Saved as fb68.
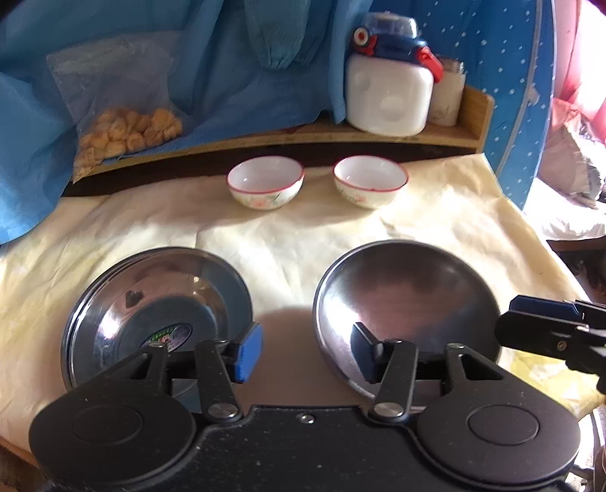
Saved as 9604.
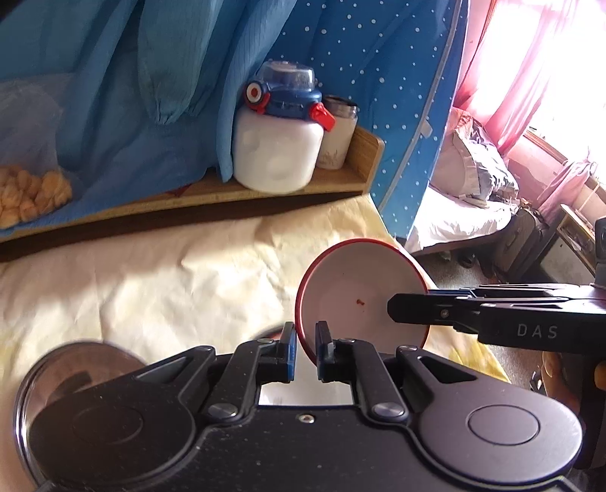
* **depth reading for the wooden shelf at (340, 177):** 418 mm
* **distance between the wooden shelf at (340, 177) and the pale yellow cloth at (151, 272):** 299 mm
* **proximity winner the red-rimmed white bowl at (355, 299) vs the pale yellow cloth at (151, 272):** The red-rimmed white bowl
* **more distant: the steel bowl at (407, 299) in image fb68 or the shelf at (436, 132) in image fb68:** The shelf
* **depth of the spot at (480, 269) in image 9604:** 1756 mm
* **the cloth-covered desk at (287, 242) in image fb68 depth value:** 276 mm
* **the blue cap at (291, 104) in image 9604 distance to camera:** 271 mm
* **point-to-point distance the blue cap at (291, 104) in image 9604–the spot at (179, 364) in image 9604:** 278 mm
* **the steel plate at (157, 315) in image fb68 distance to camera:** 206 mm
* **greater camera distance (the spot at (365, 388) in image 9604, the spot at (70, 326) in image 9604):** The spot at (70, 326) in image 9604
